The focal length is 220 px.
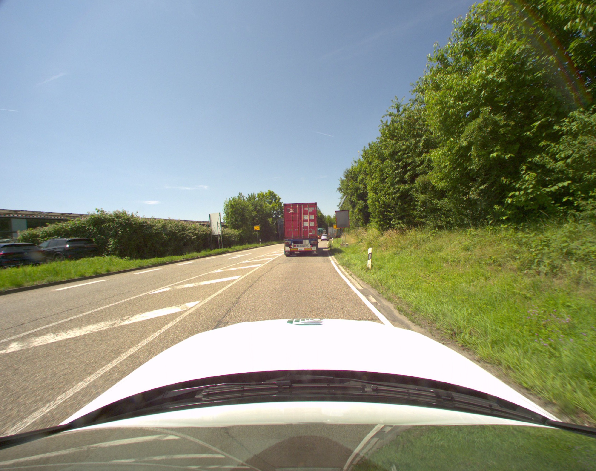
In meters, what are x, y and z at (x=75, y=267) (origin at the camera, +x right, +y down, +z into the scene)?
(-9.52, 1.38, 9.38)

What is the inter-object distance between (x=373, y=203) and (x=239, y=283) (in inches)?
467

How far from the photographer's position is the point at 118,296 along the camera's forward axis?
5.81 metres

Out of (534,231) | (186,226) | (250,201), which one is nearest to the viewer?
(534,231)

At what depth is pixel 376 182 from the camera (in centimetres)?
1574

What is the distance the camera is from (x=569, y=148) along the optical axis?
497cm

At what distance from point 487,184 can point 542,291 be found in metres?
4.50

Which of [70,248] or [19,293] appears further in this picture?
[70,248]

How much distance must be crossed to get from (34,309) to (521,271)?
10.7m

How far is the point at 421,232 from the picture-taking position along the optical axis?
37.4 ft

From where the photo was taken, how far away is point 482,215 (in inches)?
311

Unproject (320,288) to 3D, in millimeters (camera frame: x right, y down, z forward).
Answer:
(525, 1502, 6304)

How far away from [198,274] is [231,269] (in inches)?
63.8

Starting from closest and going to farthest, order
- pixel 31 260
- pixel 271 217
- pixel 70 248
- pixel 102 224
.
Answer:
1. pixel 31 260
2. pixel 70 248
3. pixel 102 224
4. pixel 271 217

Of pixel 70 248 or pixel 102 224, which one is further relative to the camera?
pixel 102 224

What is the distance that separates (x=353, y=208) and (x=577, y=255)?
22.8m

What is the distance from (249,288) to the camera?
6.47m

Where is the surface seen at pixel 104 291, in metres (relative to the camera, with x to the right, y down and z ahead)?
(-5.69, 1.64, 6.42)

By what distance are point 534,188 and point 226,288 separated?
340 inches

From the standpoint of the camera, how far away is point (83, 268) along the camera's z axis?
995 centimetres

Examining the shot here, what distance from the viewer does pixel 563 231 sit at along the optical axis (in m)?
4.90

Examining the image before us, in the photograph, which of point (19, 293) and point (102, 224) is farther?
point (102, 224)

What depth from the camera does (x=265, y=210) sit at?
45.7 m
